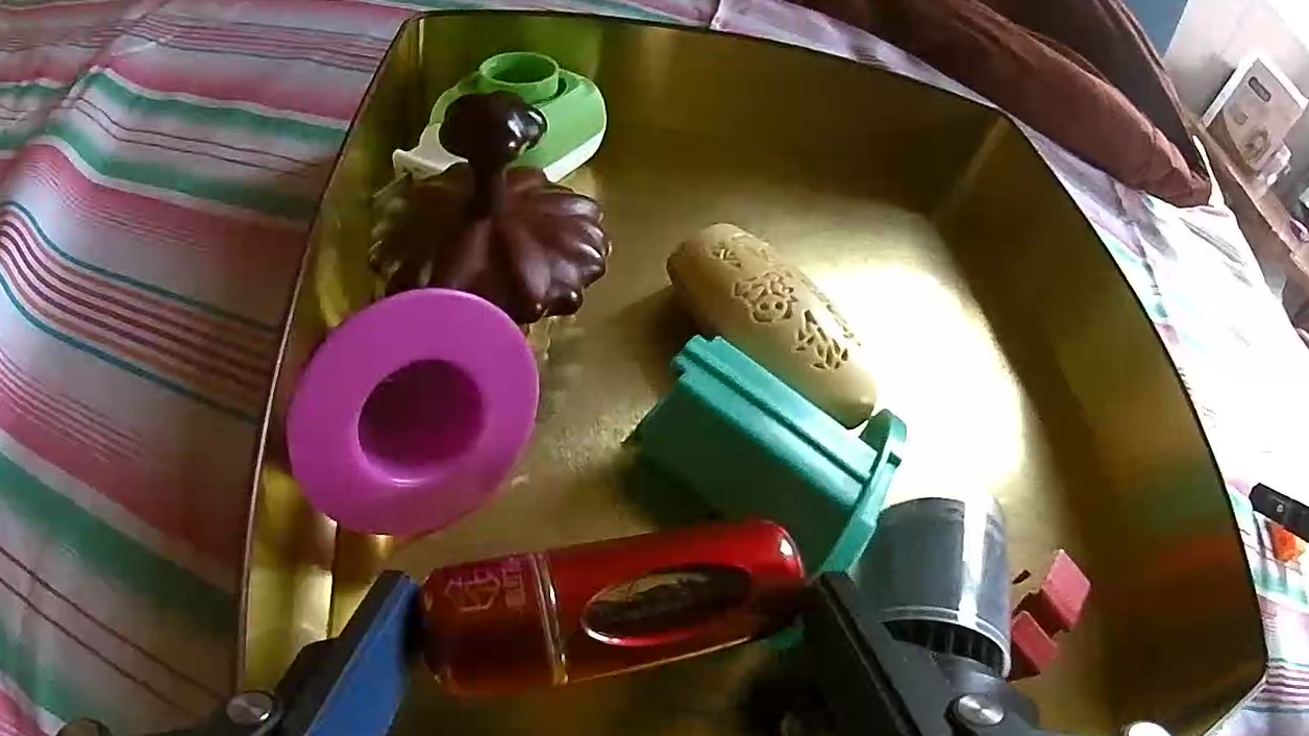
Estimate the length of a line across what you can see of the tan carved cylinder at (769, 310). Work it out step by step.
Real size ≈ 7.0 cm
Endpoints: (676, 248), (877, 381)
Size in pixels = sqrt((877 - 676)^2 + (381 - 248)^2) = 241 px
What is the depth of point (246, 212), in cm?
20.1
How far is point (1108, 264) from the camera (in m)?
0.198
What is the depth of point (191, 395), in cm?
16.1
